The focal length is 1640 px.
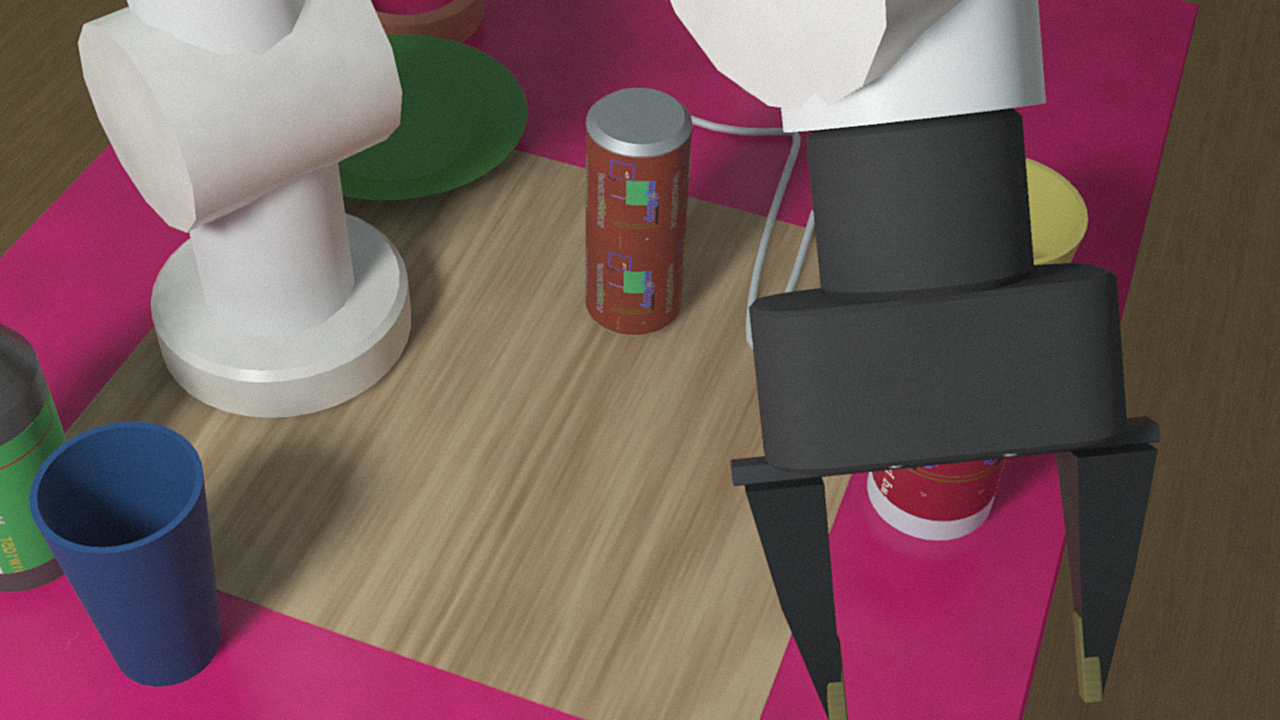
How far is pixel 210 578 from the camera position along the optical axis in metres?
0.711

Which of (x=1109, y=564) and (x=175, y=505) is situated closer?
(x=1109, y=564)

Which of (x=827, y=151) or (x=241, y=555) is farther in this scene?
(x=241, y=555)

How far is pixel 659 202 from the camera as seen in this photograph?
82.1cm

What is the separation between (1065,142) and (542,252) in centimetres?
34.0

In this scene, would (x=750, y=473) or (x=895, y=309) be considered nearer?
(x=895, y=309)

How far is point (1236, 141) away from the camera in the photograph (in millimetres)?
2341

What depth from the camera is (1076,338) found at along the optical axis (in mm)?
475

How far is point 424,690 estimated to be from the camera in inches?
29.08

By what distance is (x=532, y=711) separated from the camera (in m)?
0.733

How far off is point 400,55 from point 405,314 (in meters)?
0.242

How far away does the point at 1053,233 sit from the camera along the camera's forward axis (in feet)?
2.797

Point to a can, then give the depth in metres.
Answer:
(636, 210), 0.822 metres

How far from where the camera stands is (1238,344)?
206.1 centimetres

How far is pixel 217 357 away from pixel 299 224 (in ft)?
0.287

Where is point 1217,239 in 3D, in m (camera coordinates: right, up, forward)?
(0.775, 0.162, 2.196)

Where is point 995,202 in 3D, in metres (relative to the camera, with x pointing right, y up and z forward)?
(0.103, 0.045, 0.472)

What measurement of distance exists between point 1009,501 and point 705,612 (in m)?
0.170
